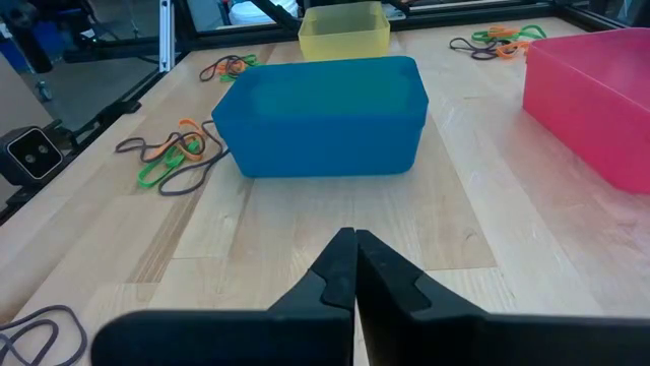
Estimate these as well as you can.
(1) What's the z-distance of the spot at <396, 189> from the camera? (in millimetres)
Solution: Approximately 289 mm.
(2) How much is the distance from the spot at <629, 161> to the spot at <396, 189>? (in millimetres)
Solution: Looks like 173 mm.
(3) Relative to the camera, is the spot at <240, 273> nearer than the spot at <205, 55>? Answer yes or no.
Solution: yes
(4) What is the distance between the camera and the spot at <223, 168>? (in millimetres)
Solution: The spot at <223, 168> sits about 340 mm away.
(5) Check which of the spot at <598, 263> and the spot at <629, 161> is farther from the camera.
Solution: The spot at <629, 161> is farther.
